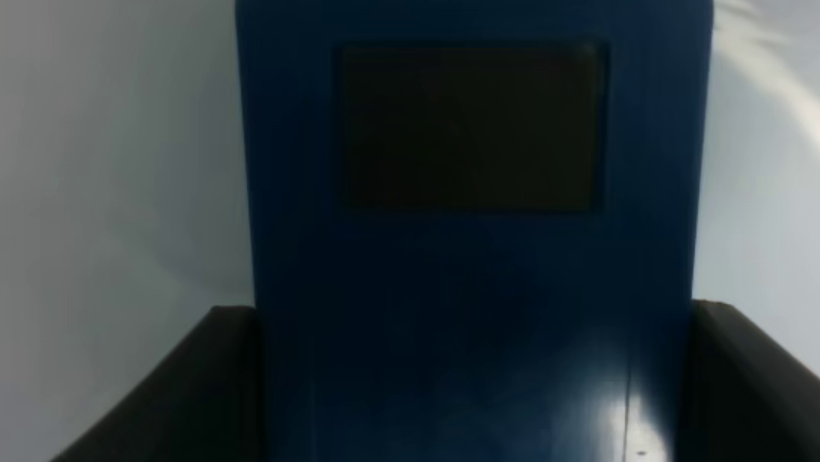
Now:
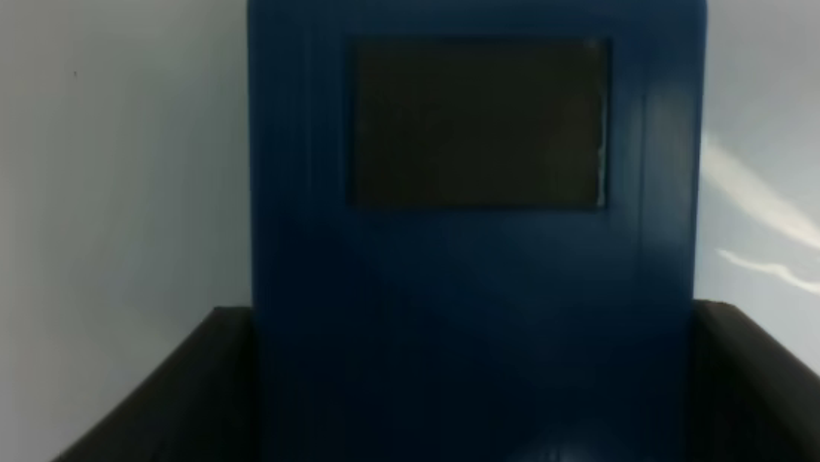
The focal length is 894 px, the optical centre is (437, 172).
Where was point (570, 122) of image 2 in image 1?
moved
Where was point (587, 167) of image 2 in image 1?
moved
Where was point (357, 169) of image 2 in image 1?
moved
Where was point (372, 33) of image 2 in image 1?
moved
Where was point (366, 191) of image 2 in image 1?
moved
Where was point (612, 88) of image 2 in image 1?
moved
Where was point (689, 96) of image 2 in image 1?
moved
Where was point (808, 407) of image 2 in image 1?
on the gripper
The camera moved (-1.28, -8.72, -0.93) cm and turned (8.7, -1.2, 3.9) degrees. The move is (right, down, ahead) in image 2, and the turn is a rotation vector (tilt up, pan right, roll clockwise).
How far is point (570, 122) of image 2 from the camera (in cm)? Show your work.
Match in image 1: it moved, so can't triangulate
Estimated depth ≈ 10.5 cm
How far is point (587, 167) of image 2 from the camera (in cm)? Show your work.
Match in image 1: it moved, so can't triangulate
Estimated depth ≈ 10.6 cm
